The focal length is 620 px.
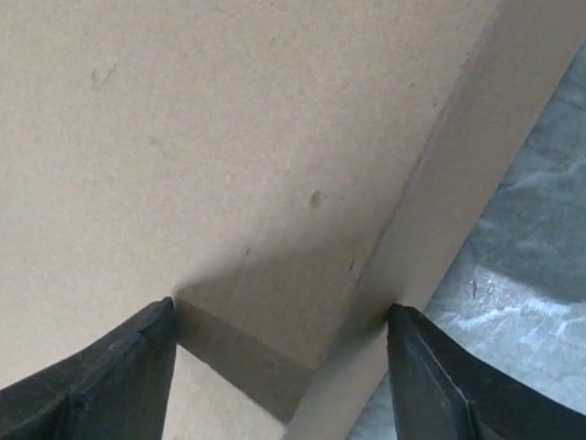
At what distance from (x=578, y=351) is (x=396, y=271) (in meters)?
0.063

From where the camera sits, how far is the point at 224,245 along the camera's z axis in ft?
0.435

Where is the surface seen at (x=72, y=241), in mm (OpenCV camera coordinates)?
(-58, 6, 165)

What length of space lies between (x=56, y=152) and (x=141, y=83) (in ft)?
0.127

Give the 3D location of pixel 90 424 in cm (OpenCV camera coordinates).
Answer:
(-2.9, 3.0, 9.0)

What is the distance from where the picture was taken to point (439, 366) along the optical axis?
0.099 meters

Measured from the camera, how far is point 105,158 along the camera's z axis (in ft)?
0.490

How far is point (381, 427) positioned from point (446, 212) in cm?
9.7

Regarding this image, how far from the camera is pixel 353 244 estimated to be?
0.114 meters

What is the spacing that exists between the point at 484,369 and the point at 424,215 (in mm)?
33

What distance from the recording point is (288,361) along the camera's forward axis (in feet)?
0.423

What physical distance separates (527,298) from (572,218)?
2.5cm

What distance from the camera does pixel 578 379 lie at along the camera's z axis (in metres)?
0.157

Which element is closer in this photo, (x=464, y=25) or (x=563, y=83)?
(x=464, y=25)

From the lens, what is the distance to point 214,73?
0.124m

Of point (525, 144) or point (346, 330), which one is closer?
point (346, 330)

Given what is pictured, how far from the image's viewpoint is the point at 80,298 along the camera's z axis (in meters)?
0.170

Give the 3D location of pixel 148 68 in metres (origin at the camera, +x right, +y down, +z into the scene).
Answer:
(-0.031, -0.032, 0.135)

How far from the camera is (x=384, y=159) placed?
4.19 inches

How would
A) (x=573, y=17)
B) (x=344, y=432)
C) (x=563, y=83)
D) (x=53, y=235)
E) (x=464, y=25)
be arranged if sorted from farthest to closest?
1. (x=344, y=432)
2. (x=53, y=235)
3. (x=563, y=83)
4. (x=573, y=17)
5. (x=464, y=25)

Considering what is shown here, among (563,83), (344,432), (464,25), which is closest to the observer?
(464,25)

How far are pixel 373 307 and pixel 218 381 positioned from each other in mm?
41

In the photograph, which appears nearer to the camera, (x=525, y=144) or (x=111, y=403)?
(x=111, y=403)
